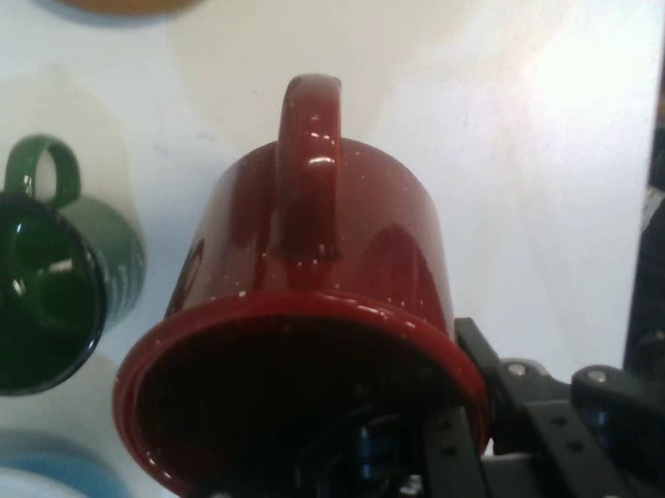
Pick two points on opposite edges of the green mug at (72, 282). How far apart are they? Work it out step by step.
Real size: about 10.6 cm
Edge pixels: (72, 153), (72, 372)
Apparent size = 372 - 153 = 219 px
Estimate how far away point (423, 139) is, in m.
0.33
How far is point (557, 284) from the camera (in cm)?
34.1
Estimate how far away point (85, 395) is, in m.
0.36
